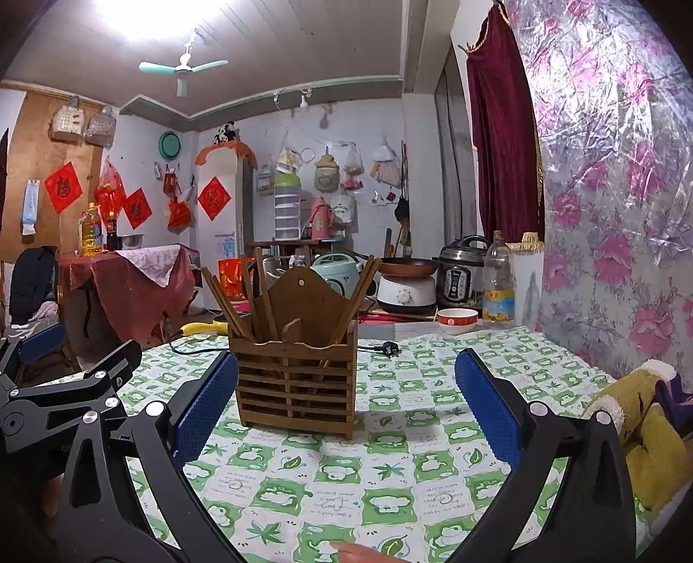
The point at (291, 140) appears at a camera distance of 2506 millimeters.
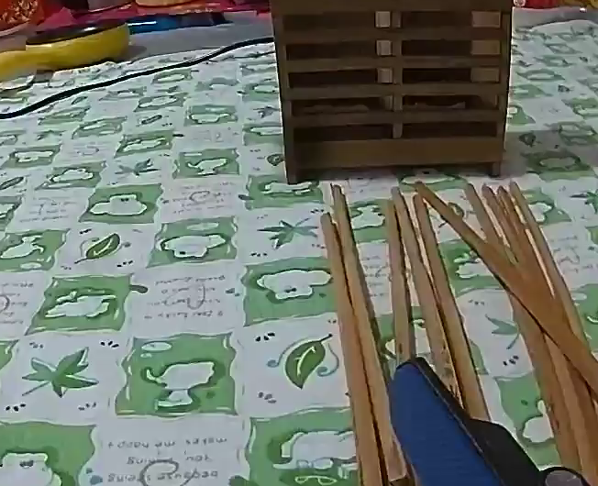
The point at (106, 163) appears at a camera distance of 376 millimeters.
